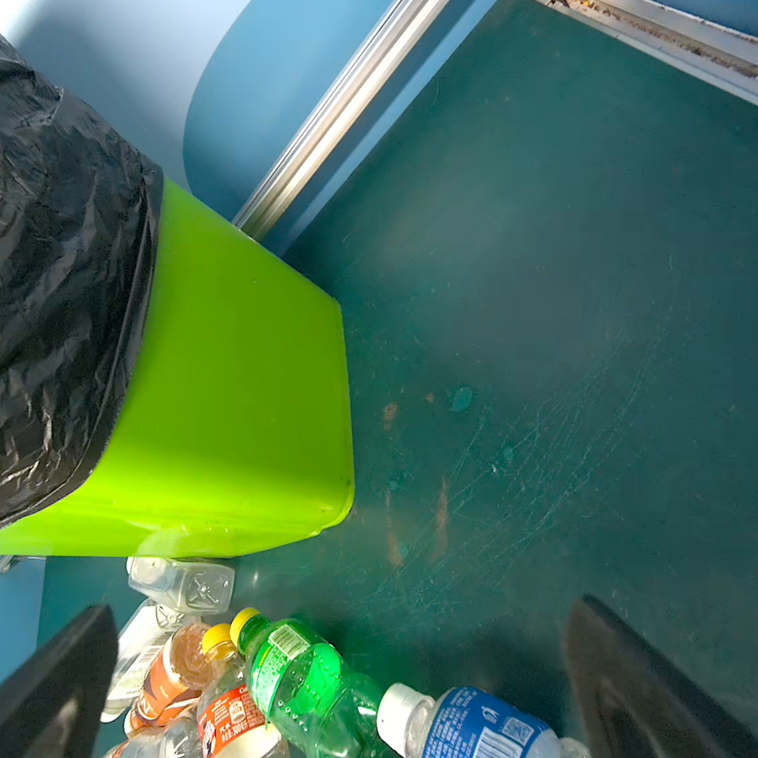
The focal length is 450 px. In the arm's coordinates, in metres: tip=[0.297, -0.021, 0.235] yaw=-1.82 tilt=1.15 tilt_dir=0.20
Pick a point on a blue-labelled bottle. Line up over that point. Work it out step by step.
Blue-labelled bottle: at (482, 751)
Going straight down, the gripper lands at: (626, 624)
Error right in the image: about -0.062 m
Error up in the image: about -0.050 m
Image right, in the arm's axes = (cos(yaw), sin(yaw)) = (cos(-1.82), sin(-1.82)) = (-0.247, -0.969)
Image up, in the arm's axes = (-sin(yaw), cos(yaw)) = (0.969, -0.247)
Move = error right * image right + error up * image up = -0.062 * (-0.247, -0.969) + (-0.050) * (0.969, -0.247) = (-0.033, 0.072) m
Target = tip + move = (0.297, -0.021) + (-0.033, 0.072) = (0.264, 0.051) m
Length of the move = sqrt((-0.033)^2 + 0.072^2) = 0.079 m
Lined up already (within 0.02 m)? 0.079 >= 0.02, so no
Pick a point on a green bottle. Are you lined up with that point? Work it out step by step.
Green bottle: at (306, 687)
Going straight down, the gripper lands at: (626, 624)
Error right in the image: about -0.188 m
Error up in the image: about -0.032 m
Image right, in the arm's axes = (cos(yaw), sin(yaw)) = (cos(-1.82), sin(-1.82)) = (-0.247, -0.969)
Image up, in the arm's axes = (-sin(yaw), cos(yaw)) = (0.969, -0.247)
Move = error right * image right + error up * image up = -0.188 * (-0.247, -0.969) + (-0.032) * (0.969, -0.247) = (0.015, 0.190) m
Target = tip + move = (0.297, -0.021) + (0.015, 0.190) = (0.312, 0.169) m
Length of the move = sqrt(0.015^2 + 0.190^2) = 0.191 m
Lined up (within 0.02 m)? 0.191 >= 0.02, so no
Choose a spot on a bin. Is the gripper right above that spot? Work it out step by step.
Bin: at (236, 387)
Going straight down, the gripper lands at: (626, 624)
Error right in the image: about -0.186 m
Error up in the image: about 0.151 m
Image right, in the arm's axes = (cos(yaw), sin(yaw)) = (cos(-1.82), sin(-1.82)) = (-0.247, -0.969)
Image up, in the arm's axes = (-sin(yaw), cos(yaw)) = (0.969, -0.247)
Move = error right * image right + error up * image up = -0.186 * (-0.247, -0.969) + 0.151 * (0.969, -0.247) = (0.192, 0.143) m
Target = tip + move = (0.297, -0.021) + (0.192, 0.143) = (0.489, 0.122) m
Length of the move = sqrt(0.192^2 + 0.143^2) = 0.239 m
Lined up (within 0.02 m)? 0.239 >= 0.02, so no
